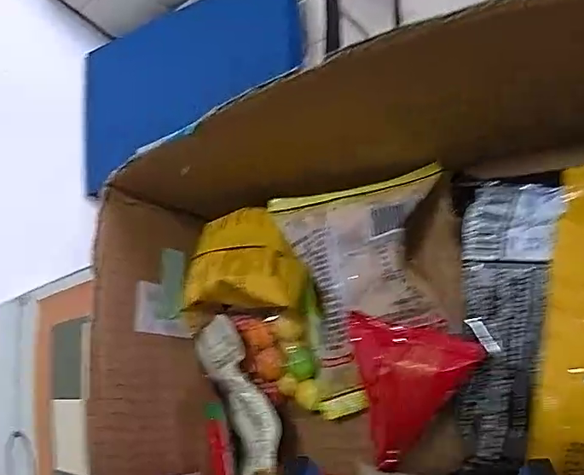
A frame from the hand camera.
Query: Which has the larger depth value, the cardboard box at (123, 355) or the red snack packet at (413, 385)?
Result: The cardboard box
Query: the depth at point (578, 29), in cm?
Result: 15.6 centimeters
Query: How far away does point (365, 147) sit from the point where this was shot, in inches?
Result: 9.9 inches
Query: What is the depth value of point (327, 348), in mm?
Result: 240 millimeters
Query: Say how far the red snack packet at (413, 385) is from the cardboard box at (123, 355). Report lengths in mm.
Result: 164 millimeters
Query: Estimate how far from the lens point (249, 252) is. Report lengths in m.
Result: 0.271 meters
